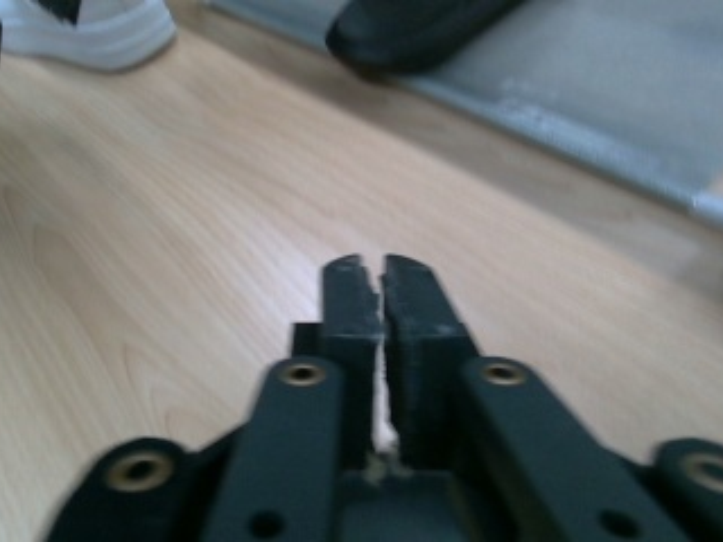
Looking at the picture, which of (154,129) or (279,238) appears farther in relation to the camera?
(154,129)

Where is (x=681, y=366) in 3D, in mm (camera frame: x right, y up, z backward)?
(129, -39, -205)

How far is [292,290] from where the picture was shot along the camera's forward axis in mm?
250

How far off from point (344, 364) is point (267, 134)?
0.915 feet

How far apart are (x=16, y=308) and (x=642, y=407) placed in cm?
31.3

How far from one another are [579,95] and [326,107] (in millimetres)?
160

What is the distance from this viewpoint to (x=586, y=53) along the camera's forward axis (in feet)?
1.082

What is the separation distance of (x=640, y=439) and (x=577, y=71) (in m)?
0.233

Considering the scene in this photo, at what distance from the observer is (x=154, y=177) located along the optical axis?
317 mm

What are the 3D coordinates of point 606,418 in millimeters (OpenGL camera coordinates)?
(95, -58, -196)

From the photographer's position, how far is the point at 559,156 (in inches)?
11.11

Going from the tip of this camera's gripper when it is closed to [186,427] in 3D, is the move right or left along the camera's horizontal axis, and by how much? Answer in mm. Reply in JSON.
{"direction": "left", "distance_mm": 80}

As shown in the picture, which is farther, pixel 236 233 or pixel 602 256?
pixel 236 233

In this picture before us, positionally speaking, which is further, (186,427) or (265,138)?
(265,138)

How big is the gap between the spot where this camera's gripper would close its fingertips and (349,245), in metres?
0.152

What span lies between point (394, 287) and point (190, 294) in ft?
0.620

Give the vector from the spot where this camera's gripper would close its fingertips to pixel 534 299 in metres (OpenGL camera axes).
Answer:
(0.077, -0.007, -0.118)

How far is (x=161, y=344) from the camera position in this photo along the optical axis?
0.239 metres

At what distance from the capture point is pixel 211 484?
0.193ft

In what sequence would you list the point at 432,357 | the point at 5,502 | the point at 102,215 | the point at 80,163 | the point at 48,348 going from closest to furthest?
1. the point at 432,357
2. the point at 5,502
3. the point at 48,348
4. the point at 102,215
5. the point at 80,163

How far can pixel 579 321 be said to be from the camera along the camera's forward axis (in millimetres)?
221

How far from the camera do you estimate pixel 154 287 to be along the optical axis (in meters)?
0.261

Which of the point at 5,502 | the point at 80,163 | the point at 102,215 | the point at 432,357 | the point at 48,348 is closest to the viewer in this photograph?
the point at 432,357

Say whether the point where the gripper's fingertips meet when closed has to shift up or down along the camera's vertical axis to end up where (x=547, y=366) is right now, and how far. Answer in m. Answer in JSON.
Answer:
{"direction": "down", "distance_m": 0.034}

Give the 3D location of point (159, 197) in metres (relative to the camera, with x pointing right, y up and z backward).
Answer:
(-0.129, 0.047, -0.304)

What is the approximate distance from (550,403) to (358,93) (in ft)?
1.021

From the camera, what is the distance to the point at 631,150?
0.272 m
